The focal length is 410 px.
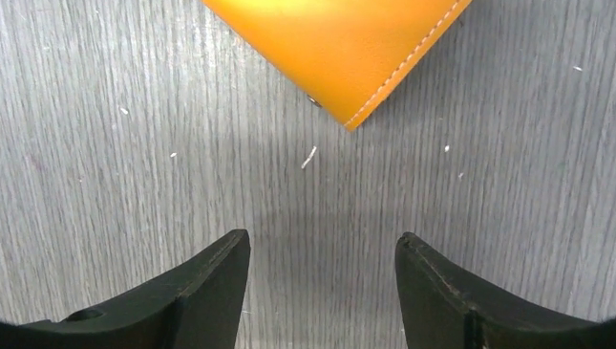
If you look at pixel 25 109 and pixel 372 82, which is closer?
pixel 372 82

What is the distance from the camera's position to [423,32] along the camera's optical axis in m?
0.12

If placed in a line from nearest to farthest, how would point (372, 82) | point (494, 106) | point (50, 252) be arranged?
point (372, 82) → point (494, 106) → point (50, 252)

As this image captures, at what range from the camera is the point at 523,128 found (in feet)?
0.48

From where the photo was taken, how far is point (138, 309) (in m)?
0.08

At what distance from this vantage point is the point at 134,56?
15.1 centimetres

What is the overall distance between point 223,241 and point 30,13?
10.6cm

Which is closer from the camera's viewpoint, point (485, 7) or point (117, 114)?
point (485, 7)

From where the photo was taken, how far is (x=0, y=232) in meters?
0.17

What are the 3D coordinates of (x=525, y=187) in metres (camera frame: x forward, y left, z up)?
(0.151, -0.082, -0.005)

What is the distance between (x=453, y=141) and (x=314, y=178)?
0.05 meters

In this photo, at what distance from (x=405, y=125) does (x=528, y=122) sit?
44 mm

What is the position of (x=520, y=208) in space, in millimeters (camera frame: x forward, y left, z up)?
(153, -81, -13)

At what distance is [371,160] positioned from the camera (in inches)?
6.02

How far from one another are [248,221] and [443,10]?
0.10 meters

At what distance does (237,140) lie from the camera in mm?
155

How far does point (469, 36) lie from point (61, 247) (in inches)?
7.00

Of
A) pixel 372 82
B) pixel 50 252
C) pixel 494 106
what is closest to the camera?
pixel 372 82

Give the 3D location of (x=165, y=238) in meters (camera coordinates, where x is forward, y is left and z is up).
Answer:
(0.168, 0.057, -0.026)

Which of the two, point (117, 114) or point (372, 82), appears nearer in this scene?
point (372, 82)

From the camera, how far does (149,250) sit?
170 millimetres

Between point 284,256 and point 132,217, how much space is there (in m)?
0.06

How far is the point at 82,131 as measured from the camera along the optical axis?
6.29 inches
